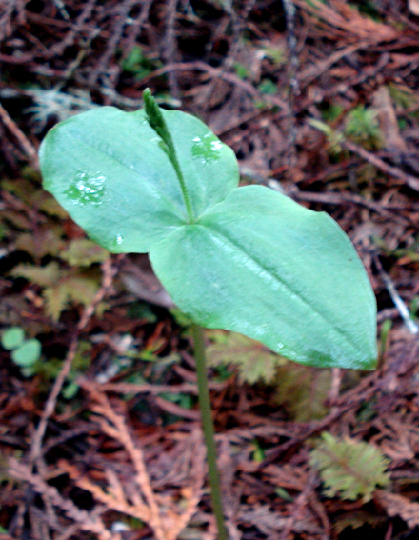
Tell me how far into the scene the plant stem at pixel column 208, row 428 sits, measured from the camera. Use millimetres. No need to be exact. 181 millimeters
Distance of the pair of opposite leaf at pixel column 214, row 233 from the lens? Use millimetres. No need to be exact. 162 millimeters
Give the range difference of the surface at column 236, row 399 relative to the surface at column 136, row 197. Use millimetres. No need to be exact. 60 millimeters
